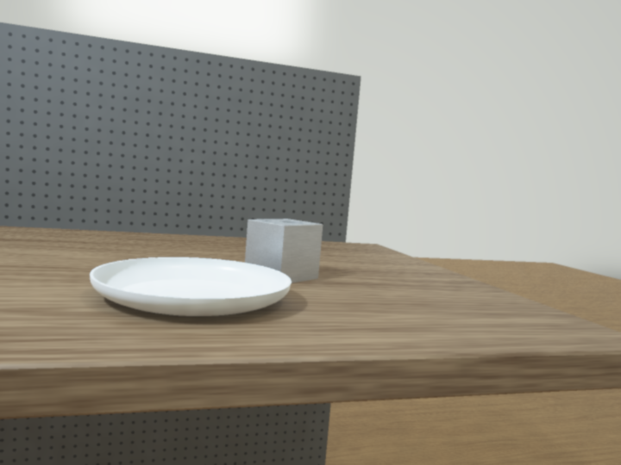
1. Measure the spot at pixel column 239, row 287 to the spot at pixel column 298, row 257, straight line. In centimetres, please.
8.0
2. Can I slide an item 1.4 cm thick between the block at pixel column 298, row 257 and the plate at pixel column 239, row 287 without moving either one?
yes
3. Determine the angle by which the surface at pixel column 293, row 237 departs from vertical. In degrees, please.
0
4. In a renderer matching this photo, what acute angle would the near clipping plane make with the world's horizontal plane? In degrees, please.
84
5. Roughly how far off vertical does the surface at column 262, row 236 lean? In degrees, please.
0
